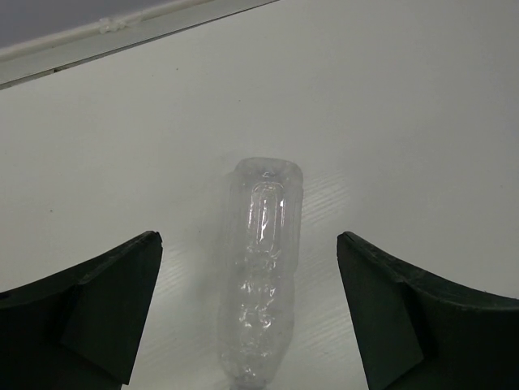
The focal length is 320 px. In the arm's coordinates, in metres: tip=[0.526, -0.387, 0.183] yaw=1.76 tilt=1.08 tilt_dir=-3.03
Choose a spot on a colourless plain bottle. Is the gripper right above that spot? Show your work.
Colourless plain bottle: at (260, 251)
Going straight down, the gripper lands at: (237, 243)
Offset right in the image ≈ 0.017 m
Offset up in the image ≈ -0.005 m
Image right, in the arm's axes = (cos(yaw), sin(yaw)) = (cos(1.76), sin(1.76)) = (-0.188, 0.982)
Image up, in the arm's axes = (-sin(yaw), cos(yaw)) = (-0.982, -0.188)
Move = offset right * image right + offset up * image up = 0.017 * (-0.188, 0.982) + (-0.005) * (-0.982, -0.188) = (0.002, 0.018) m
Goal = tip + move = (0.526, -0.387) + (0.002, 0.018) = (0.528, -0.369) m
Distance to move = sqrt(0.002^2 + 0.018^2) = 0.018 m
Lined up (within 0.02 m)? 0.018 < 0.02, so yes
